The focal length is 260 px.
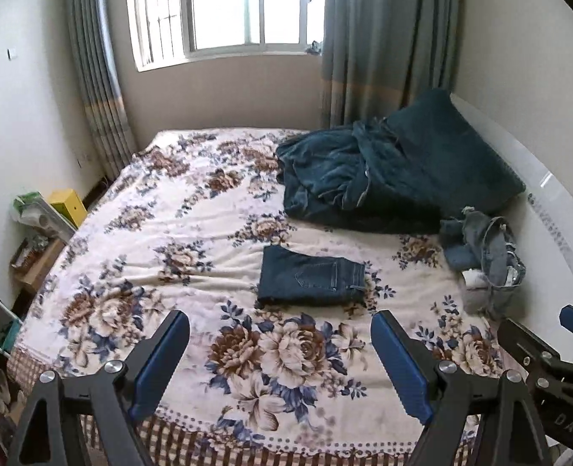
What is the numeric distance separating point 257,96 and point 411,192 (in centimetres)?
118.3

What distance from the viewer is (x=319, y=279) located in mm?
739

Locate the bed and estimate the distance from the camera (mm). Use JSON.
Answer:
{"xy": [158, 232], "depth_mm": 889}

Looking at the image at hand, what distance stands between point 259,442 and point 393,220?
32.41 inches

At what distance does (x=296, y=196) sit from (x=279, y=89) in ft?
3.020

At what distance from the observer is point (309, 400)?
0.523 metres

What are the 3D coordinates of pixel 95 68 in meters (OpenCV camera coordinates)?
(-1.357, -1.198, 1.212)

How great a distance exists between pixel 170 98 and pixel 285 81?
826mm

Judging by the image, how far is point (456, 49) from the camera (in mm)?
1059

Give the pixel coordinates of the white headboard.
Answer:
[553,215]

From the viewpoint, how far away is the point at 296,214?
0.956m

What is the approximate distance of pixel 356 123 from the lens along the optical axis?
1189 mm

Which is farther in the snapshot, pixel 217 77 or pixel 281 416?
pixel 217 77

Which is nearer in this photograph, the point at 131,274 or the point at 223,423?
the point at 223,423

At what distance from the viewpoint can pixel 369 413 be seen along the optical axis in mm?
492

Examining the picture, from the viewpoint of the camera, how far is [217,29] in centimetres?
135.4

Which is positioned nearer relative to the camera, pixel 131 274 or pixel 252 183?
pixel 131 274

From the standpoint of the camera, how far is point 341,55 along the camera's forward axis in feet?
4.059

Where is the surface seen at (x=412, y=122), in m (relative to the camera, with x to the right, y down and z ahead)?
(0.577, -0.506, 1.015)

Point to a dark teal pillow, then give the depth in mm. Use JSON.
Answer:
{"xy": [451, 152], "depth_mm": 857}
